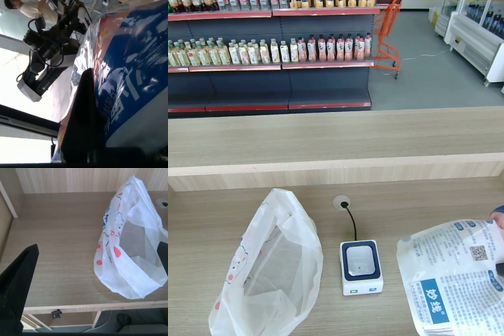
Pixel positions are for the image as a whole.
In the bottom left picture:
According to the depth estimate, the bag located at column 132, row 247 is 0.468 m from the camera.
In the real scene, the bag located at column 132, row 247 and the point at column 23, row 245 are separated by 0.326 m, point to point.
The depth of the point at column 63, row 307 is 0.375 m.
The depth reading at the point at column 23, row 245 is 0.469 m.
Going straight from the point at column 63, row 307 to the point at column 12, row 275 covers 0.310 m.
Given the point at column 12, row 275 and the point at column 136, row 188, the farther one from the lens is the point at column 136, row 188.
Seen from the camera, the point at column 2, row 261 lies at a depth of 0.436 m.
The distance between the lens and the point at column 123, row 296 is 0.387 m.
